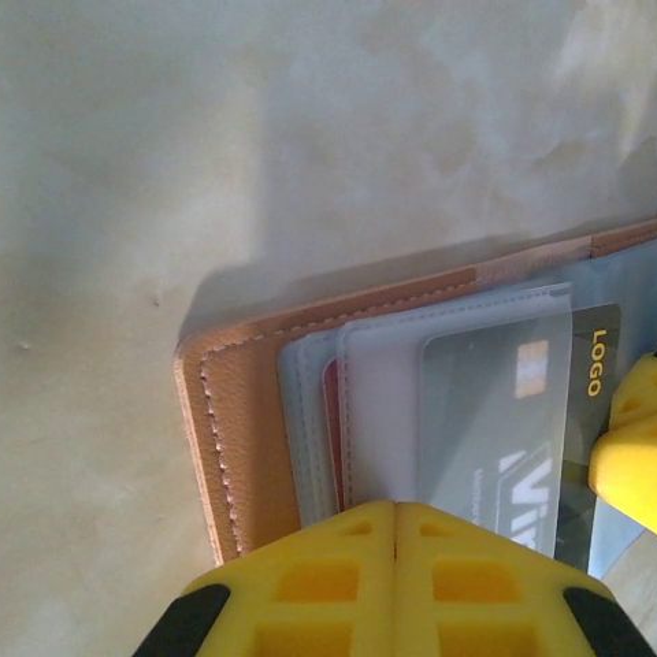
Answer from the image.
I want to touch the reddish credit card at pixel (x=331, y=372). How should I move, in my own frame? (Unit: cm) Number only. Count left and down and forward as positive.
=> [1.0, -2.9, 0.4]
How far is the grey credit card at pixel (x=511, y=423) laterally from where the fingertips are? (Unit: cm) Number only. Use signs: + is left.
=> -2.3
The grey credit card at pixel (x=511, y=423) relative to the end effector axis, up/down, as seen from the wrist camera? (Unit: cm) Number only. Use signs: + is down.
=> -0.8
